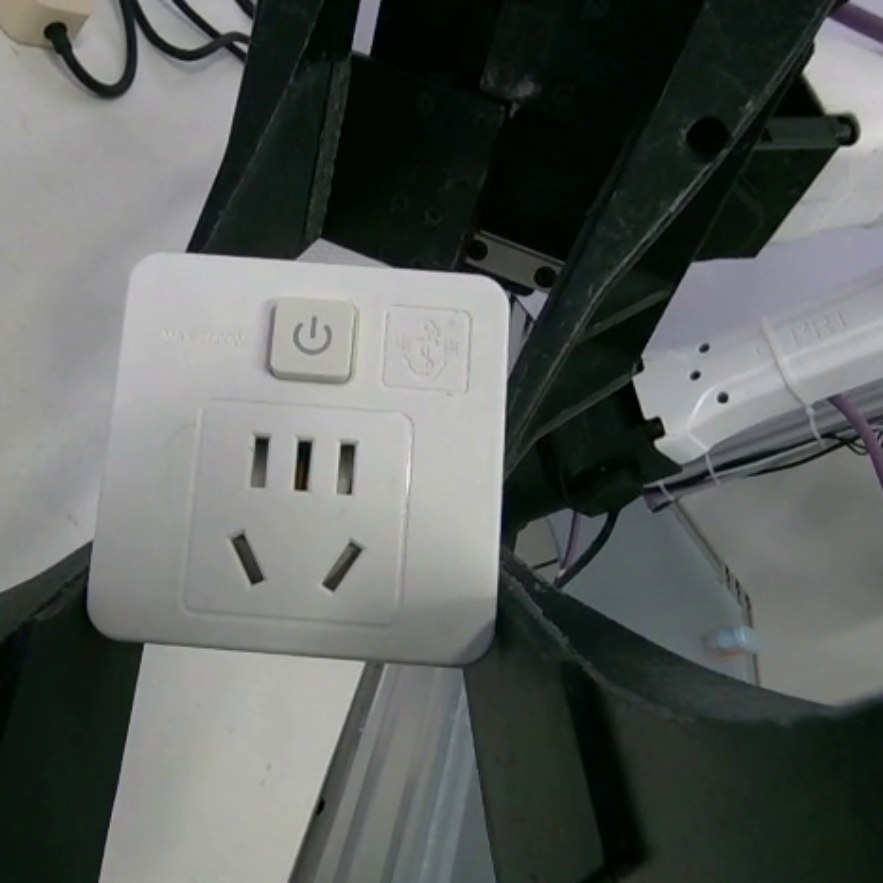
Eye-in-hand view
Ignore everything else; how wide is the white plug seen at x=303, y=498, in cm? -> about 5.7 cm
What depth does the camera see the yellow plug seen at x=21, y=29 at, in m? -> about 0.406 m
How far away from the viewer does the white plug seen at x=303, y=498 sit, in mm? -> about 106 mm
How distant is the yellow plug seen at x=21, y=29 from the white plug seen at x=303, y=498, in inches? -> about 16.5 in
